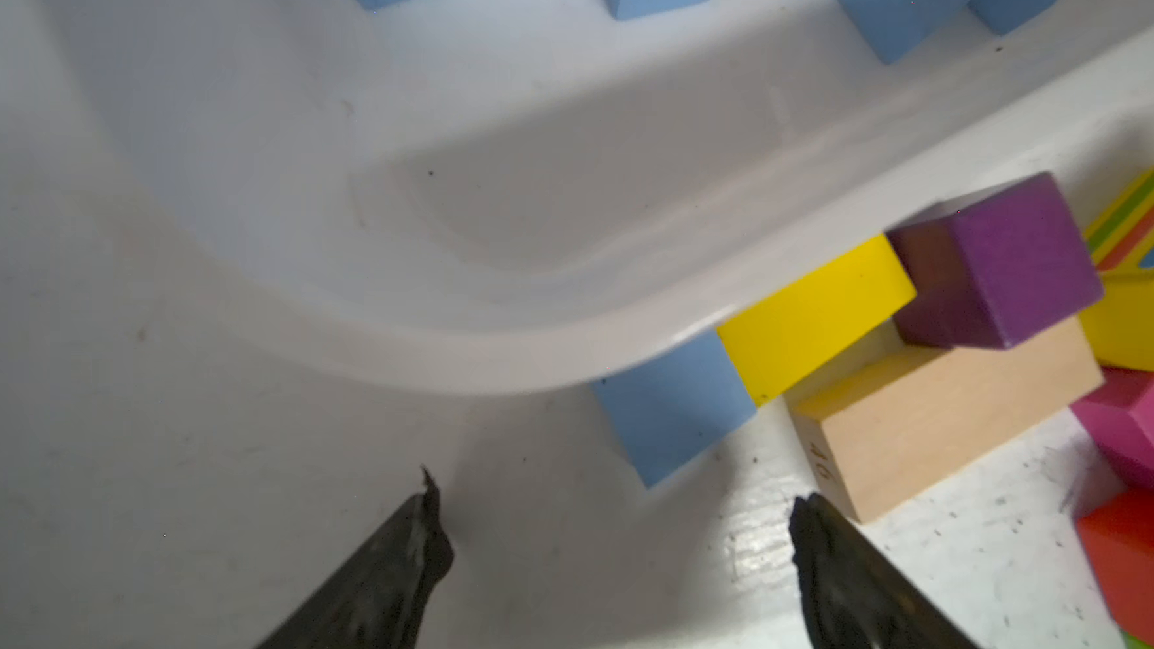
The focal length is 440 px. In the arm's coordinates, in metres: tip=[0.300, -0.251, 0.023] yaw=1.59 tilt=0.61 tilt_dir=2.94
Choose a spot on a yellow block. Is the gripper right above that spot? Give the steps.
Yellow block: pixel (803, 323)
Going straight down, the gripper lands at: (604, 491)
Error right in the image ≈ 0.046 m
Error up in the image ≈ 0.038 m
Image right, in the arm's axes = (cos(yaw), sin(yaw)) = (cos(1.59), sin(1.59)) = (-0.019, 1.000)
Image up, in the arm's axes = (-sin(yaw), cos(yaw)) = (-1.000, -0.019)
Move = error right × image right + error up × image up = 0.046 × (-0.019, 1.000) + 0.038 × (-1.000, -0.019) = (-0.039, 0.045) m
New position = tip + move = (0.300, -0.251) + (-0.039, 0.045) = (0.261, -0.206) m
Distance to move = √((-0.039)² + 0.045²) = 0.060 m
Lined up (within 0.02 m)? 0.060 ≥ 0.02, so no
